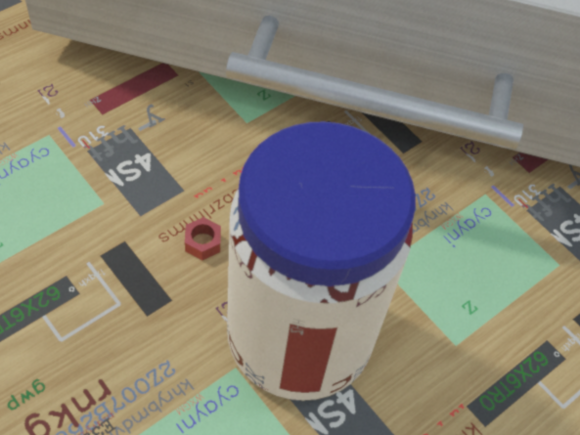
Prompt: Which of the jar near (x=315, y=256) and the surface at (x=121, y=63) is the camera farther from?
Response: The surface at (x=121, y=63).

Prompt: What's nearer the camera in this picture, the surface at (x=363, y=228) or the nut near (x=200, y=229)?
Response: The surface at (x=363, y=228).

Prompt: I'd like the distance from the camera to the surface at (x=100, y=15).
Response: 41.4 centimetres.

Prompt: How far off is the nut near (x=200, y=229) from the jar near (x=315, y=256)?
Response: 13.9 centimetres.

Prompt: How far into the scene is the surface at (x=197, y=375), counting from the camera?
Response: 36.1 centimetres.

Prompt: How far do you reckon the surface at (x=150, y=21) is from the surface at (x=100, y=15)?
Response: 2.6 centimetres.

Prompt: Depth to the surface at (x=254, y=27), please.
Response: 39.4 centimetres.

